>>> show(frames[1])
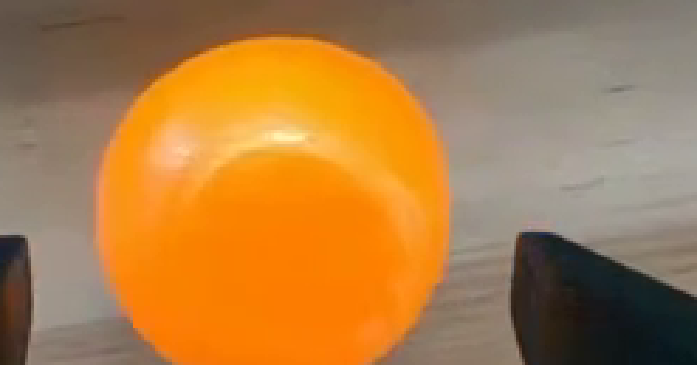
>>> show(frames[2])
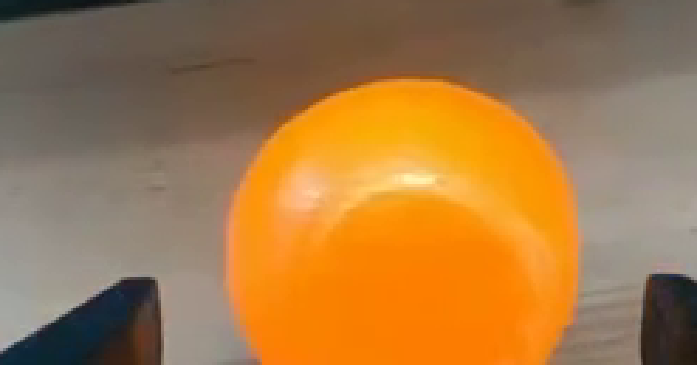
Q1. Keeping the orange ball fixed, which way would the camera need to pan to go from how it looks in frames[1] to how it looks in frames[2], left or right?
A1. left

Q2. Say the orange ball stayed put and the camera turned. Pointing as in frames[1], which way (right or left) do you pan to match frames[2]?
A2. left

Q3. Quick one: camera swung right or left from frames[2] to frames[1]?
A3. right

